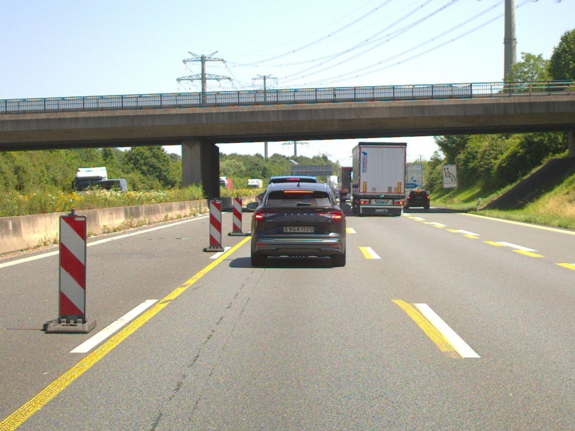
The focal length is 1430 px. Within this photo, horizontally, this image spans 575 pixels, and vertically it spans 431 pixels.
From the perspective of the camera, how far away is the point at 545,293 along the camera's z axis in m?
20.5

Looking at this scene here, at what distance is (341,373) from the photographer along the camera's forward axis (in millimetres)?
11729

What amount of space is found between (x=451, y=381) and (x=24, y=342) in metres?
4.78

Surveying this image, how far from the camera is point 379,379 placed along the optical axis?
11.3 m

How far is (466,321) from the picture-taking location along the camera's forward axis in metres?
16.2

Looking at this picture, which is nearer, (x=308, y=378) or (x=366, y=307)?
(x=308, y=378)

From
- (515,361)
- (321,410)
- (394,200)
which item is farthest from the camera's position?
(394,200)

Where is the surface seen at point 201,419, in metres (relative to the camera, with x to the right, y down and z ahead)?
(-0.55, 1.31, 9.23)

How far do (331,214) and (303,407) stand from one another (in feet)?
54.3

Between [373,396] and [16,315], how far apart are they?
7.23 metres

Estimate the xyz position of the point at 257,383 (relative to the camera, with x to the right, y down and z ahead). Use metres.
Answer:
(-0.23, 1.28, 10.96)

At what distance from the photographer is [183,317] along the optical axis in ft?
53.9

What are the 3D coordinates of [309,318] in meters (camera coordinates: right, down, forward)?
(0.25, 1.19, 16.49)

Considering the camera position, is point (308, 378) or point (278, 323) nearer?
point (308, 378)

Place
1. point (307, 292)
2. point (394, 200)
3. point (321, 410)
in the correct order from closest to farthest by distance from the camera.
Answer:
point (321, 410) < point (307, 292) < point (394, 200)

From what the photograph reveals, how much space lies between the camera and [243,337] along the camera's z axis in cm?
1424

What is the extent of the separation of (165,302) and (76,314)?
3630 mm

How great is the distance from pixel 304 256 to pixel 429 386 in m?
15.9

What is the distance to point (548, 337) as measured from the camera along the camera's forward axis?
1473cm

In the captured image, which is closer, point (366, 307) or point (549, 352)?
point (549, 352)

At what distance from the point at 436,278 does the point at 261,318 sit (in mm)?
7960

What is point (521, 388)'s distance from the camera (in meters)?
10.8

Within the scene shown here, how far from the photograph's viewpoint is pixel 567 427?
9.10m
